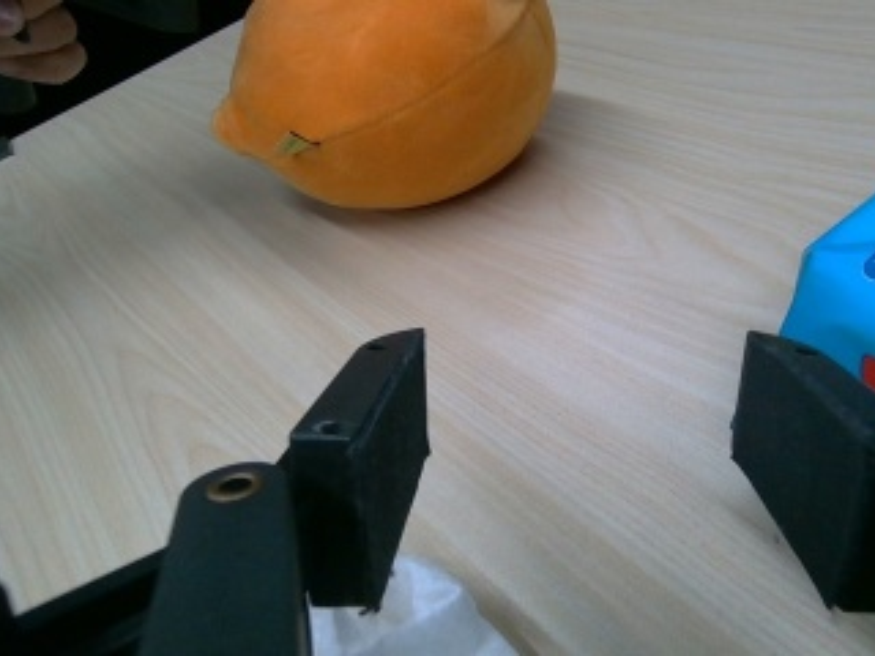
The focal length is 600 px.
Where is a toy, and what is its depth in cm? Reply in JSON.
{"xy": [386, 102], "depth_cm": 22.1}
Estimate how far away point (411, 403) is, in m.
0.093
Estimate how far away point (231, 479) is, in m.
0.067
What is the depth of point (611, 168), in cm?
27.2
